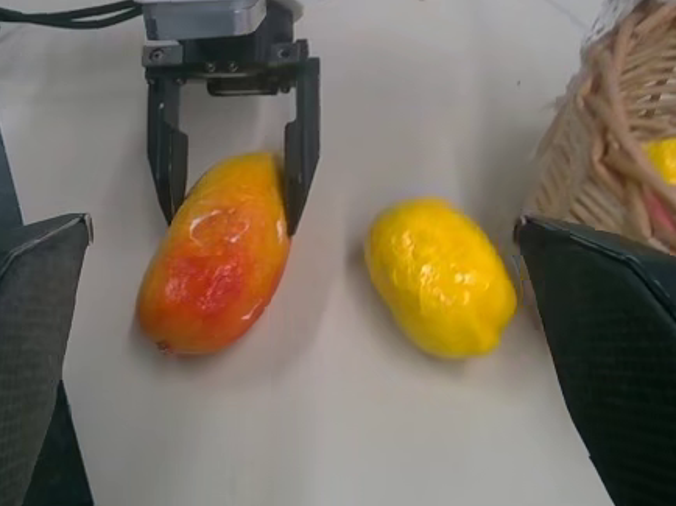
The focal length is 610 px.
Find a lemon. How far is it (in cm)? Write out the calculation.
Location: (435, 267)
Edge pixels: (396, 206), (487, 351)
Size in the image = √((487 - 396)² + (351 - 206)²) = 171 px
Actual size ≈ 6.9 cm
Depth = focal length · actual size / size in the image = 610 · 6.9 / 171 = 24.6 cm
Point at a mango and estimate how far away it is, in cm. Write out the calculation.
Location: (217, 267)
Edge pixels: (170, 228), (278, 284)
Size in the image = √((278 - 170)² + (284 - 228)²) = 122 px
Actual size ≈ 5.1 cm
Depth = focal length · actual size / size in the image = 610 · 5.1 / 122 = 25.5 cm
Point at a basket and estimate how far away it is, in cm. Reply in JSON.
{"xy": [673, 59], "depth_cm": 27.7}
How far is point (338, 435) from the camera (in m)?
0.241
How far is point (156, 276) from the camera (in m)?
0.242
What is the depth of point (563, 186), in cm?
25.1
